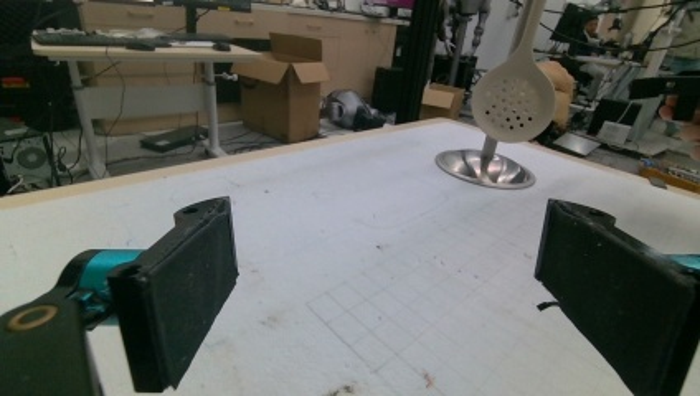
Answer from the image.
**Please report the distance between the lens and point 448,147. Answer in meters. No need to be exact.**
0.64

**Would the spoon be more than 0.22 metres from the camera in this shot?**
yes

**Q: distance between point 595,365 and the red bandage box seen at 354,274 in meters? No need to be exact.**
not in the image

